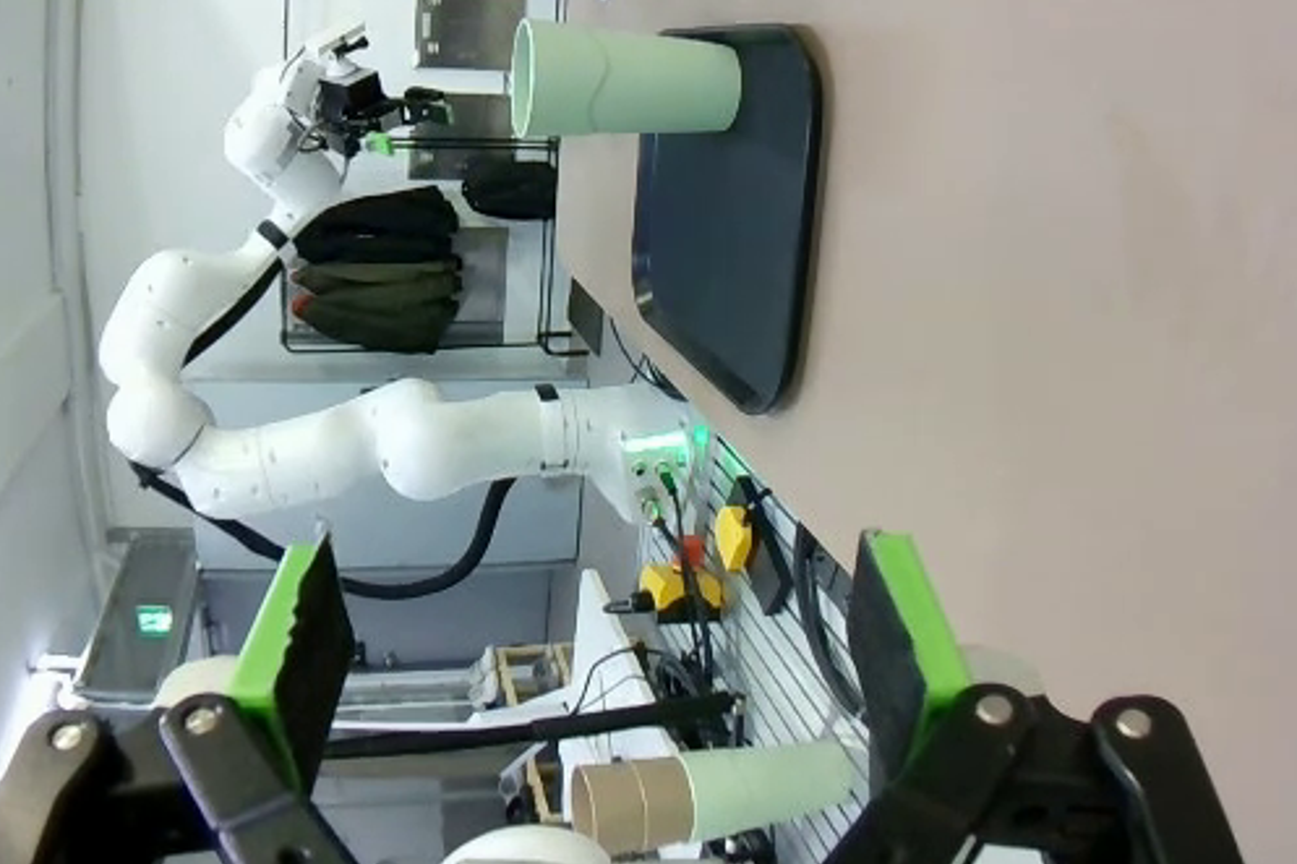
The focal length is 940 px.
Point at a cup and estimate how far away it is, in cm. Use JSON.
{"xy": [583, 82], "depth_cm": 63.4}
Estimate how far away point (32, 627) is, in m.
3.369
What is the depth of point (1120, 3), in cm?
31.0
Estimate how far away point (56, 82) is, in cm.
365.7
